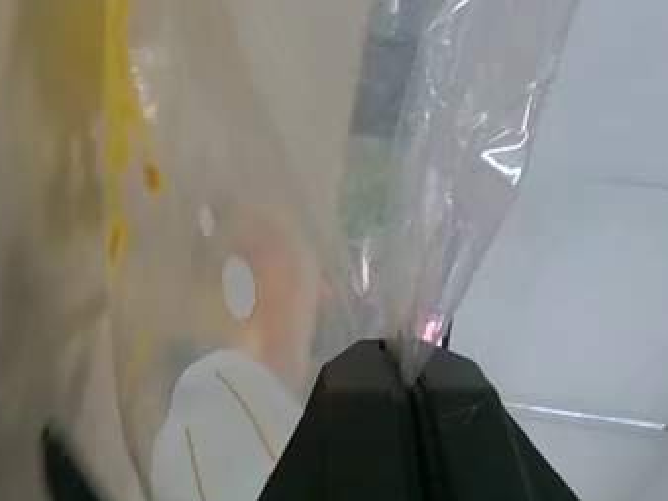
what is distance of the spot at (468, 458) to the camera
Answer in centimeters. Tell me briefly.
6.7 centimeters, roughly.
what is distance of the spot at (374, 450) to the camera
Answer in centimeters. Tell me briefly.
6.9 centimeters, roughly.
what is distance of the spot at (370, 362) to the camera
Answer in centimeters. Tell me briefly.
8.5 centimeters, roughly.
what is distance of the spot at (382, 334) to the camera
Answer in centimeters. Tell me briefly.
9.1 centimeters, roughly.
